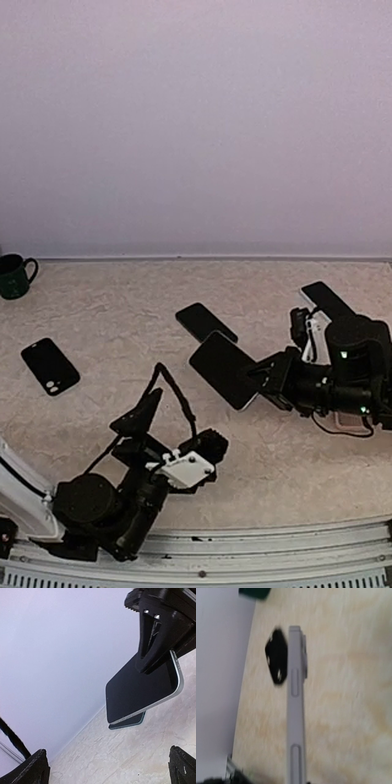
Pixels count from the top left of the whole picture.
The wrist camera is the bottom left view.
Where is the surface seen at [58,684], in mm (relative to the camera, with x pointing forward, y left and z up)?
(703, 196, 7)

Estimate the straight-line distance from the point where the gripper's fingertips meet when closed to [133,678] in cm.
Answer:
9.8

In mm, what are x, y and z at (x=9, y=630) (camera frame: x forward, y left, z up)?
(628, 472, 290)

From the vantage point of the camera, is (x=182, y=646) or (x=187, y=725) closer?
(x=182, y=646)

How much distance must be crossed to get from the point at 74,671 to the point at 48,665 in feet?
0.446

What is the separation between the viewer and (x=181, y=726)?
25.9 cm

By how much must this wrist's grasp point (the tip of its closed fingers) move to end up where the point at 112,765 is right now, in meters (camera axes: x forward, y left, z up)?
(0.240, -0.028, -0.156)

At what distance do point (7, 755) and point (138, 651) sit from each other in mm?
881

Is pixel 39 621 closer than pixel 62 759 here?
No

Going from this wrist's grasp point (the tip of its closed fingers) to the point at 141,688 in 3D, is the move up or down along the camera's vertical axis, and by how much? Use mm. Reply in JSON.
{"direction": "up", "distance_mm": 49}

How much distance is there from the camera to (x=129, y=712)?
0.159 metres

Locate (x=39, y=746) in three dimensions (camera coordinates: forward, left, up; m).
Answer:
(0.714, 0.334, -0.339)

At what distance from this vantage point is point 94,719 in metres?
0.684

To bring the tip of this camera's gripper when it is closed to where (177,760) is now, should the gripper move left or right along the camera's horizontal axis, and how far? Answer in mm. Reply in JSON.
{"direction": "right", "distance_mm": 46}

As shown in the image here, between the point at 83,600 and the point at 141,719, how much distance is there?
0.654 meters

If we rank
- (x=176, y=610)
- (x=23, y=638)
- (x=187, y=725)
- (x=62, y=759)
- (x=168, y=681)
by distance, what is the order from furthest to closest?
(x=23, y=638) → (x=62, y=759) → (x=187, y=725) → (x=168, y=681) → (x=176, y=610)

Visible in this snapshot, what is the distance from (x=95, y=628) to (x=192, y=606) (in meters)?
0.673

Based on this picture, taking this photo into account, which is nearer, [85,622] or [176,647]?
[176,647]

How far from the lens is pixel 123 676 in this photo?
0.188 meters

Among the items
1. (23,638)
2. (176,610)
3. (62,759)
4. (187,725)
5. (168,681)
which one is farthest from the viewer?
(23,638)

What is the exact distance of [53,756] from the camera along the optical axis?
73.4 centimetres

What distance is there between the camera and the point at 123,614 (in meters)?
0.719

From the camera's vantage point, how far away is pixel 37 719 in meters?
0.701

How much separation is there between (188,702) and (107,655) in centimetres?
50.7

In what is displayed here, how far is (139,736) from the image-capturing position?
0.347 meters

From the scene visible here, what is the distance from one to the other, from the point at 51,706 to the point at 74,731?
0.181 metres

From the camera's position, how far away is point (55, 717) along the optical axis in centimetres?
71.6
